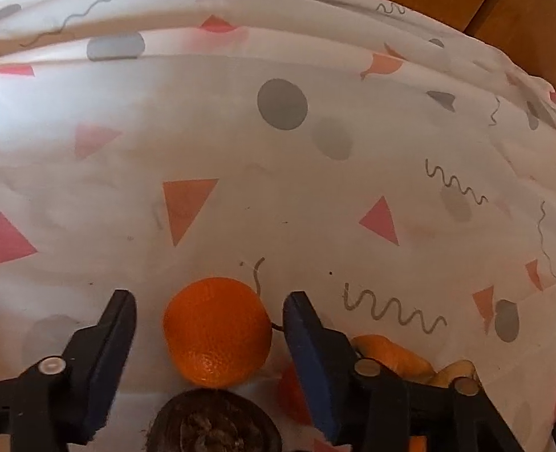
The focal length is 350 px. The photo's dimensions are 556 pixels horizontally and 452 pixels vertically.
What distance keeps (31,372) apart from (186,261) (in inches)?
3.47

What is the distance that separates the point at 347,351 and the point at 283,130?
0.438 feet

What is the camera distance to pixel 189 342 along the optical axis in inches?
4.00

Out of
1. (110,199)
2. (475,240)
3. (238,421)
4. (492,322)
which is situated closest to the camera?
(238,421)

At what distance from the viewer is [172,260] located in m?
0.14

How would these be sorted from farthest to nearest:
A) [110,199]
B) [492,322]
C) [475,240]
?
[475,240]
[492,322]
[110,199]

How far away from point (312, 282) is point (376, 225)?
2.08 inches

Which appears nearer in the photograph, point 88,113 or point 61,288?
point 61,288

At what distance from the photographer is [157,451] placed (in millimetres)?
94

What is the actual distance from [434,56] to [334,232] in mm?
232

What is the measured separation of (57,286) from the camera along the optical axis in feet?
0.38

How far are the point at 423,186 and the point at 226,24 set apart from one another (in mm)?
169

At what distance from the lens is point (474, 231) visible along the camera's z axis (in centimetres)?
21.6

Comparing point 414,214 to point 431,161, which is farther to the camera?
point 431,161

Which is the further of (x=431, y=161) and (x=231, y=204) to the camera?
(x=431, y=161)

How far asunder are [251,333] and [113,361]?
0.04 metres

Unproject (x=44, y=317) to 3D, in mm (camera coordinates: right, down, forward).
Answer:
(-87, 37, 110)

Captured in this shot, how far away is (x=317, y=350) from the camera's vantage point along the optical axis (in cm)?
8.3

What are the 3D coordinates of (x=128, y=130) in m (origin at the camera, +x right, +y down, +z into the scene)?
(-0.072, -0.047, 0.154)

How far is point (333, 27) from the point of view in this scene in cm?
23.8

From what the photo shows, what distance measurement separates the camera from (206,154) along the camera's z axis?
0.541 feet

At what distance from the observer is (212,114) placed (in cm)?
17.3

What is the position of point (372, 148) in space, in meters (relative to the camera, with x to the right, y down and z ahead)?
(0.060, -0.046, 0.208)
